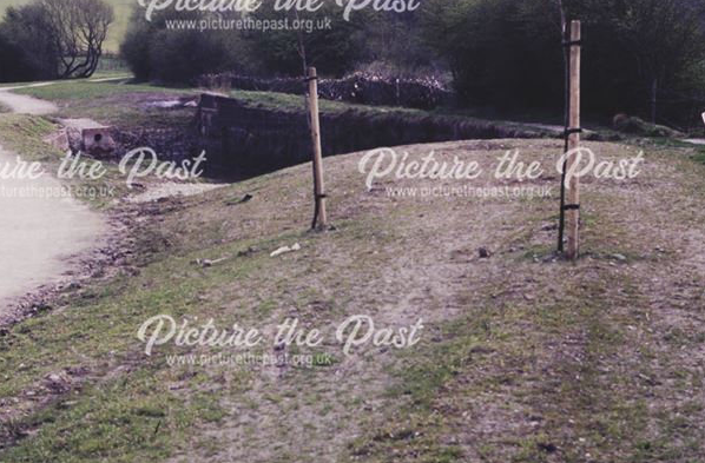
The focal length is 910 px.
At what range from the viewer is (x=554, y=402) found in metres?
7.74

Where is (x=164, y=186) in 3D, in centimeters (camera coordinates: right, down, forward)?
(-551, -131, 2636)

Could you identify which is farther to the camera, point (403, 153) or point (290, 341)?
point (403, 153)

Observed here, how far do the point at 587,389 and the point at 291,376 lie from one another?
2.81 m

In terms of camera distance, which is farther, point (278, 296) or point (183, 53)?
point (183, 53)

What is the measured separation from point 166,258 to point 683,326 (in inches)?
372

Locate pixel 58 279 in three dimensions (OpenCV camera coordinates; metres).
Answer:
(-4.86, 0.80, 14.82)

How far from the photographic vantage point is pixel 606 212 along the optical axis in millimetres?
13972

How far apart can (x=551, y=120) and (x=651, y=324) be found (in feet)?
81.5

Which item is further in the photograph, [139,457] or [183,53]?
[183,53]

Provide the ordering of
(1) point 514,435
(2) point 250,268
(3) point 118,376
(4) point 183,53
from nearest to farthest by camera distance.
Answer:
(1) point 514,435, (3) point 118,376, (2) point 250,268, (4) point 183,53

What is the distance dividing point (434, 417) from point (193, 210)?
13.8 metres

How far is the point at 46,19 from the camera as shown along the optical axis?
67093mm

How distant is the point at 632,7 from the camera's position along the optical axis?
31476mm

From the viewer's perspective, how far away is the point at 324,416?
316 inches

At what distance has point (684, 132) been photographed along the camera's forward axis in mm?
27249

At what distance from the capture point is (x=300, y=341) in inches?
394

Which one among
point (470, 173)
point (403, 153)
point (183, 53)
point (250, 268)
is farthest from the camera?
point (183, 53)

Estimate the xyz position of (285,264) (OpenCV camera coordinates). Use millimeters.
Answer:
(-973, 477, 13264)

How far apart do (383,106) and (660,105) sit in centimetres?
1114

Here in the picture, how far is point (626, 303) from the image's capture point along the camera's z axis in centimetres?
993

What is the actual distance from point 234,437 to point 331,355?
201 cm

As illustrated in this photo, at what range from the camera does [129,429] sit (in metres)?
8.05
